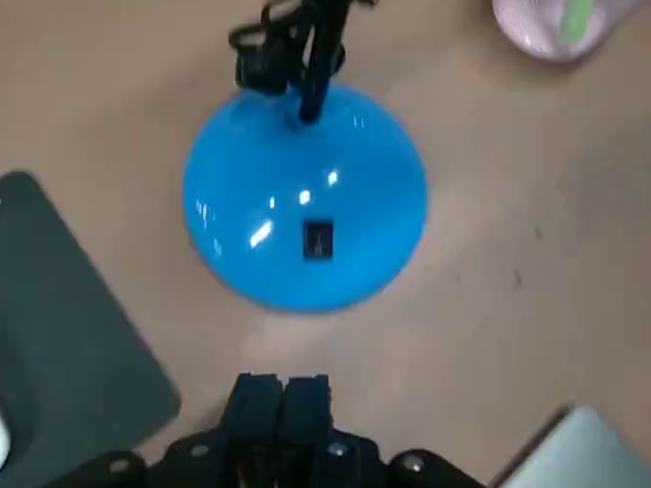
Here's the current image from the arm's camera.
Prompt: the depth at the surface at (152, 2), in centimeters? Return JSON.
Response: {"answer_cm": 28.1}

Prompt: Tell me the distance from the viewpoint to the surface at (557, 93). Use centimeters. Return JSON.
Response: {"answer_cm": 30.2}

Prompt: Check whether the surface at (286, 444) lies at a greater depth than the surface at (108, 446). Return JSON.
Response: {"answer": false}

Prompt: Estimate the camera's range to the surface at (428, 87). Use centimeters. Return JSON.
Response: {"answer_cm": 29.1}

